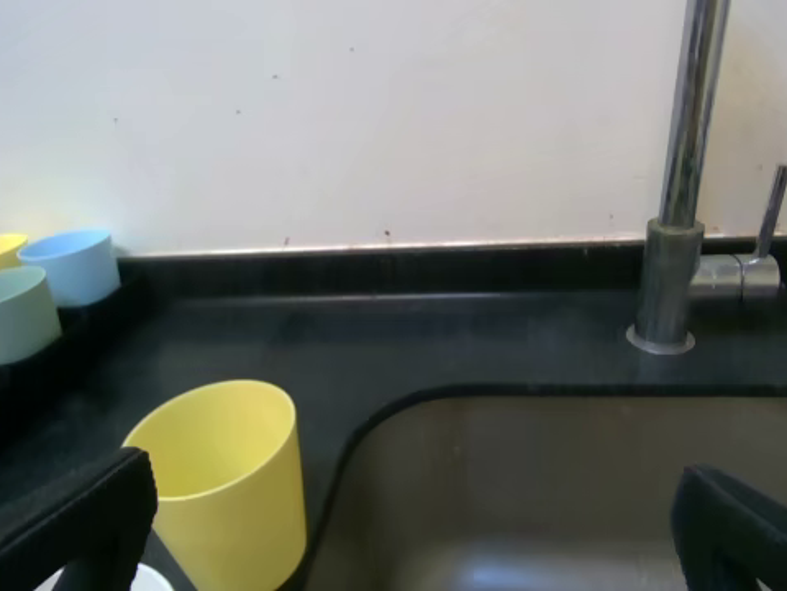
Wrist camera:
Operator: If the robot picked up the tray at pixel 4,403, which horizontal direction would it need to carry it to reach the faucet at pixel 681,276?
Robot: right
Operator: To land on the tray at pixel 4,403, should the faucet at pixel 681,276 move up or down on screen?
Robot: down
